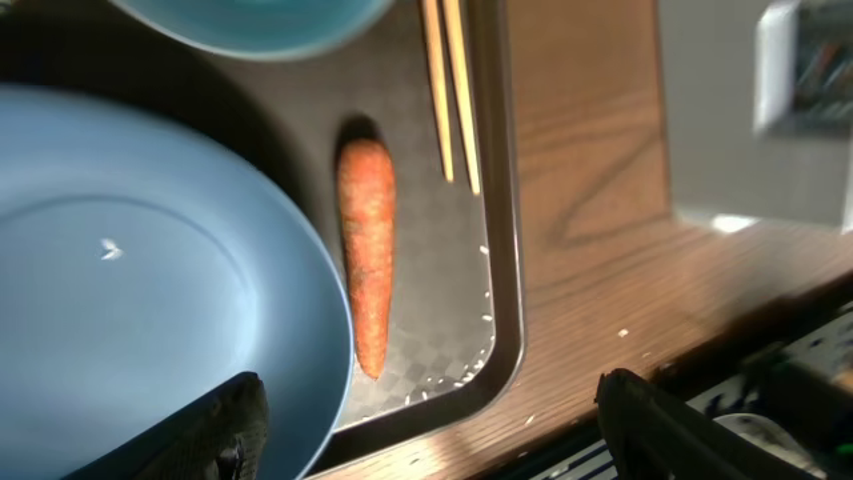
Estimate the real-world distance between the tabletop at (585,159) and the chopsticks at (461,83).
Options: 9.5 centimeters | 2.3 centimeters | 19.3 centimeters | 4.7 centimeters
9.5 centimeters
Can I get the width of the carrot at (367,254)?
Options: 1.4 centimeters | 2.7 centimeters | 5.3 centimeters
2.7 centimeters
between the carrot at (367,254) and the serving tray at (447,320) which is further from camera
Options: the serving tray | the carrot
the serving tray
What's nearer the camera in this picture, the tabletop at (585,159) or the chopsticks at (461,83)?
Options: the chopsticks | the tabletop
the chopsticks
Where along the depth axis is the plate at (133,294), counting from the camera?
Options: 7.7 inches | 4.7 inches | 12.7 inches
7.7 inches
